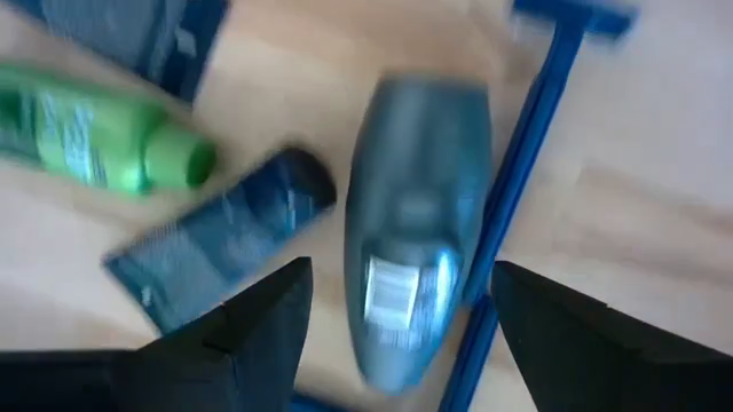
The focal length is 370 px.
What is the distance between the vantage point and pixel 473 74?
13.9 centimetres

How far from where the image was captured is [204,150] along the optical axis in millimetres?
140

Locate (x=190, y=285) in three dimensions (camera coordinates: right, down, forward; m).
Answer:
(-0.069, 0.029, 0.141)

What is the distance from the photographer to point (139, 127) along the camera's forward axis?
126 millimetres

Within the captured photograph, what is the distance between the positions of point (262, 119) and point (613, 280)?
6.03 inches

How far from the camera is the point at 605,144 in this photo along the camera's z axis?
0.140 metres

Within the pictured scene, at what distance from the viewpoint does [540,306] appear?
82 millimetres

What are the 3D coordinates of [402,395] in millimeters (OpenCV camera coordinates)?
(14, 79, 158)

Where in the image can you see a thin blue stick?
(510, 190)

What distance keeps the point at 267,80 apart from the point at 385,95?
0.177 feet

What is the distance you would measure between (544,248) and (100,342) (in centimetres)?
19.4

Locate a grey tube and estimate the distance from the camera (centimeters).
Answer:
[418,275], 11.4 centimeters

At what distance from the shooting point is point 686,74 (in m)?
0.135

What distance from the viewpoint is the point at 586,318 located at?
0.069 m

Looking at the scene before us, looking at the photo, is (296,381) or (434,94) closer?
(434,94)

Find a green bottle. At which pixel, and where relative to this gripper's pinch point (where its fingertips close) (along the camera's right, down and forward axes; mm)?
(103, 144), offset (-99, -41, 14)

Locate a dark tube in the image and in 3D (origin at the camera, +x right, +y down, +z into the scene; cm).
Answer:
(223,239), at (-5.5, 1.1, 13.9)

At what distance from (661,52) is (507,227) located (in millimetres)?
84

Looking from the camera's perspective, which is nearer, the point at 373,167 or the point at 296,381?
the point at 373,167

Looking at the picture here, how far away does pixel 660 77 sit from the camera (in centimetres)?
13.6
